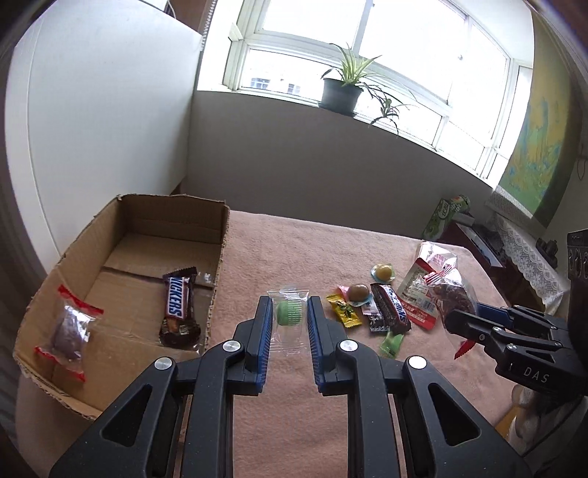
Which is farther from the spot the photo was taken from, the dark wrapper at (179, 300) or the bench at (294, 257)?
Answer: the bench
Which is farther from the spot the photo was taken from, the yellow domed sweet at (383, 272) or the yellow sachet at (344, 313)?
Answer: the yellow domed sweet
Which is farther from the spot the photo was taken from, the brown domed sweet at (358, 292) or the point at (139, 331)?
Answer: the brown domed sweet at (358, 292)
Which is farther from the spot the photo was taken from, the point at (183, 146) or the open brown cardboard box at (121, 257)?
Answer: the point at (183, 146)
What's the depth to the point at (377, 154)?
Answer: 762 mm
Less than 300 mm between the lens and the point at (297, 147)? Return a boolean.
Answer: false
